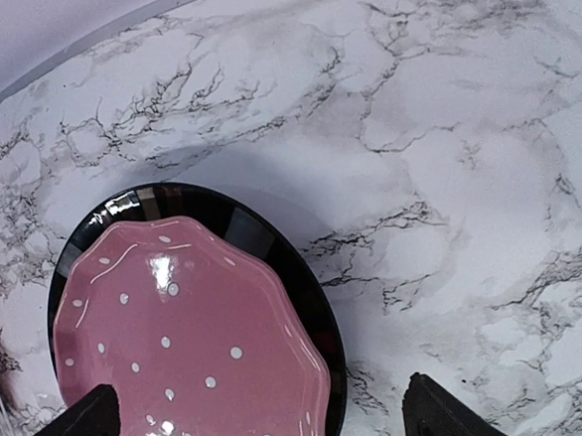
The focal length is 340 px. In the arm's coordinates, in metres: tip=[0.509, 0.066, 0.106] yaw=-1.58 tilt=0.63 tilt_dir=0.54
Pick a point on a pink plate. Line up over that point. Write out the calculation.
Pink plate: pixel (172, 317)
Where the gripper would land: (304, 357)
Gap right in the picture: about -0.078 m
Gap up in the picture: about 0.009 m
Picture right, in the arm's axes = (cos(yaw), sin(yaw)) = (cos(-1.58), sin(-1.58)) = (-0.009, -1.000)
Picture up, in the arm's axes = (-sin(yaw), cos(yaw)) = (1.000, -0.009)
Move = gap right * picture right + gap up * picture up = -0.078 * (-0.009, -1.000) + 0.009 * (1.000, -0.009) = (0.010, 0.078) m
Goal = tip + move = (0.509, 0.066) + (0.010, 0.078) = (0.519, 0.144) m
Distance to move = sqrt(0.010^2 + 0.078^2) = 0.079 m
Lined up to begin with (within 0.02 m)? 0.079 >= 0.02, so no
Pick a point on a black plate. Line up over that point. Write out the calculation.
Black plate: pixel (227, 218)
Where the gripper would land: (304, 357)
Gap right in the picture: about -0.044 m
Gap up in the picture: about 0.064 m
Picture right, in the arm's axes = (cos(yaw), sin(yaw)) = (cos(-1.58), sin(-1.58)) = (-0.009, -1.000)
Picture up, in the arm's axes = (-sin(yaw), cos(yaw)) = (1.000, -0.009)
Move = gap right * picture right + gap up * picture up = -0.044 * (-0.009, -1.000) + 0.064 * (1.000, -0.009) = (0.064, 0.043) m
Goal = tip + move = (0.509, 0.066) + (0.064, 0.043) = (0.573, 0.109) m
Distance to move = sqrt(0.064^2 + 0.043^2) = 0.077 m
Lined up to begin with (within 0.02 m)? 0.077 >= 0.02, so no
